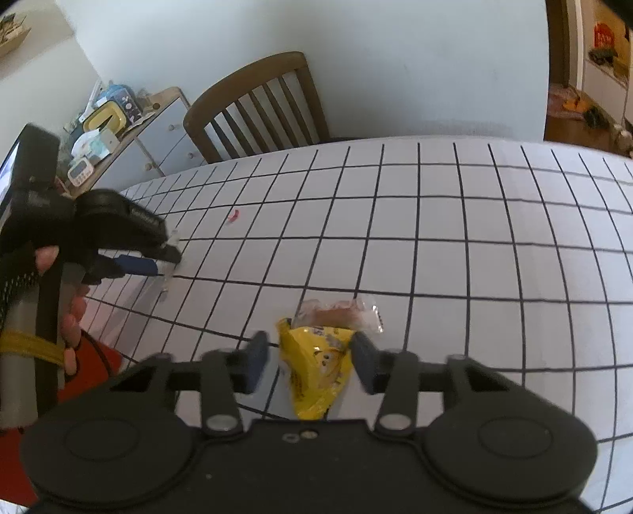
<question>How far away from the viewer does point (426, 295) sit, in centimeters?</question>
<answer>It's roughly 18.2 centimeters from the lens.</answer>
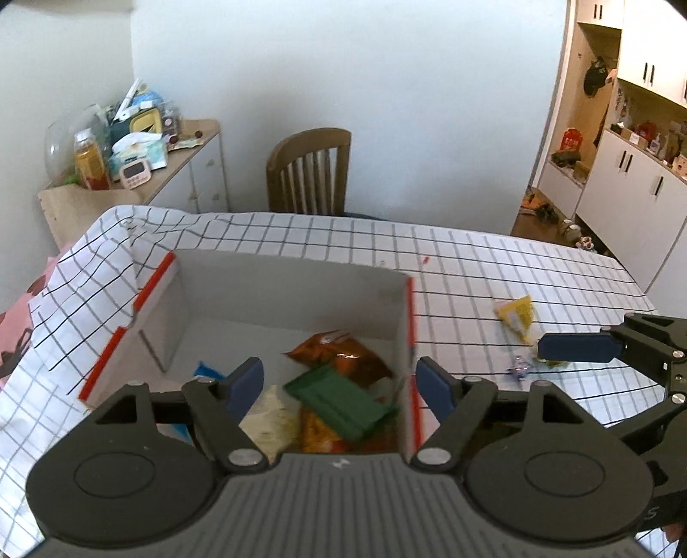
<question>How far away from the viewer does point (333, 318) sit, in centimeters?</question>
<answer>It's roughly 38.5 centimeters from the lens.</answer>
